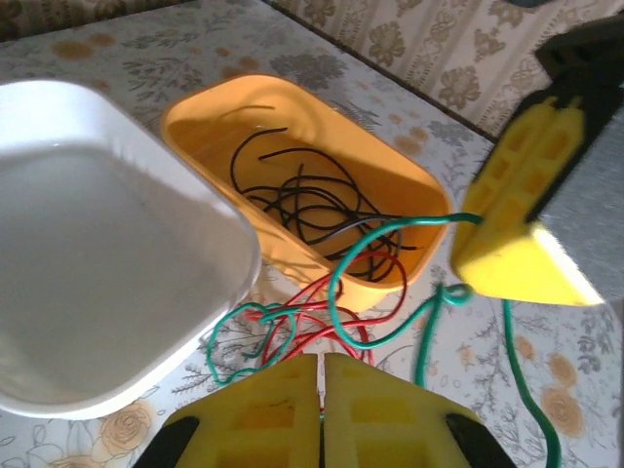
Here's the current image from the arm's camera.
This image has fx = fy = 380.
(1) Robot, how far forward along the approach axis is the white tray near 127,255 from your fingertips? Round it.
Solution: 18 cm
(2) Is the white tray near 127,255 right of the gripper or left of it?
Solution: left
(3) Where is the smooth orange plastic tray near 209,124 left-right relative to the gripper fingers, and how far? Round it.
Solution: left: 10 cm
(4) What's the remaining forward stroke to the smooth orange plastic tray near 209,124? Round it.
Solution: 30 cm
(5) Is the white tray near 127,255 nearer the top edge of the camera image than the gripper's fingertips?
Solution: yes
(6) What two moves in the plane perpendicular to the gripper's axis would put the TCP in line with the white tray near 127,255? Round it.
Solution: left: 15 cm / down: 7 cm
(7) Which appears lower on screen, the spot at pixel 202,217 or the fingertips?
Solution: the fingertips
